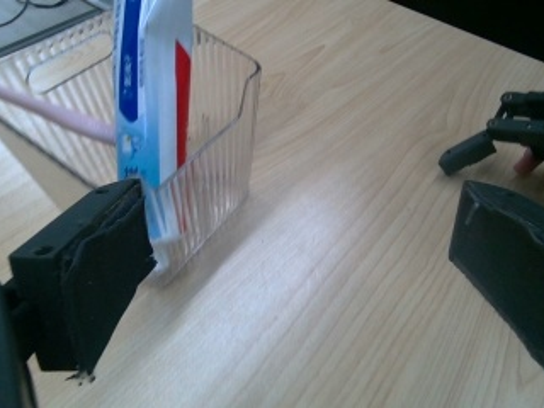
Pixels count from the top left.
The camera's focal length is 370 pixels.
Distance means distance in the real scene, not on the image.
how far between the spot at (235,368) and the spot at (446,167) It comes to 21.7 centimeters.
How far away does the spot at (449,63) sit from the point where this was shot? Maybe 39.8 centimeters.
What is the distance between the camera and the spot at (446,167)? It's about 29.1 centimeters away.
Is the spot at (7,203) nearer than 50 centimeters to the camera or not? yes
The spot at (209,330) to the spot at (170,140), how far? 11.2 centimeters or so.
Looking at this photo, what's the depth of the spot at (5,218)? I'd say 25.6 centimeters.
Distance, the spot at (449,63) to the spot at (5,218)? About 43.5 centimeters, straight-line.
Quick one: depth of the spot at (170,140)? It's roughly 20.5 centimeters from the lens.
